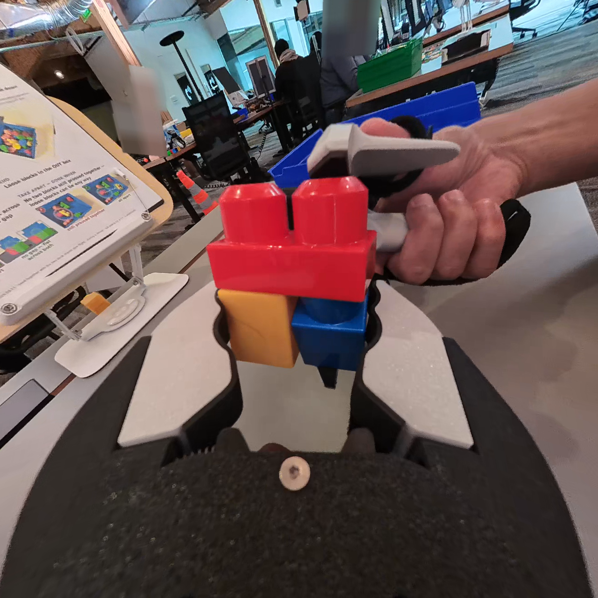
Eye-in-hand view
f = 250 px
Where along the depth axis is the blue bin at [420, 110], counting from the camera?

Around 0.44 m

How far from the camera would you say the grey table at [485, 356] is?

Around 0.20 m

I'd like to know the distance between the grey table at [485, 356] and the blue bin at [420, 110].

Around 0.45 m

Which is closer to the camera if you compare the instruction board at [64, 200] and the red two-stud block at [291, 255]?

The red two-stud block

